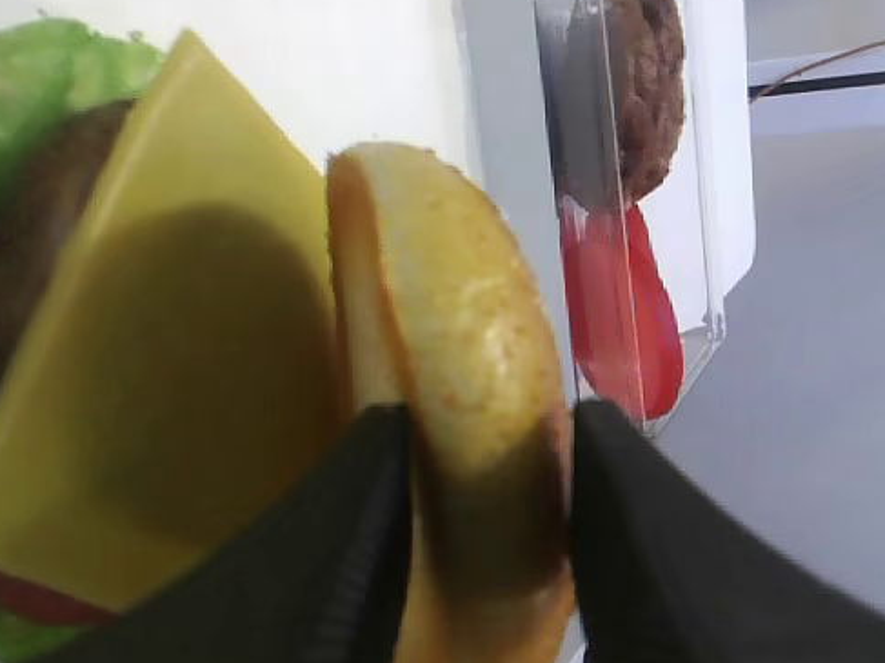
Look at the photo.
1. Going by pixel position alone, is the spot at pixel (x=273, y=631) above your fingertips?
No.
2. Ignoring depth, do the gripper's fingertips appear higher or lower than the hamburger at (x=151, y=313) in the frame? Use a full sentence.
In the frame, the gripper's fingertips appear lower than the hamburger at (x=151, y=313).
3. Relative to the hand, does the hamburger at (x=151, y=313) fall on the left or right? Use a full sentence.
Relative to the gripper, the hamburger at (x=151, y=313) is on the left.
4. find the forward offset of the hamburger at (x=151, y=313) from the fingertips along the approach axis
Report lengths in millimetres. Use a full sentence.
In the pointing direction, the distance still to close between the jaws and the hamburger at (x=151, y=313) is 17 mm.
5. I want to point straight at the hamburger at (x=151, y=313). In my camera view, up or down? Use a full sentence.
Pointing the TCP at the hamburger at (x=151, y=313) means moving it in the image up.
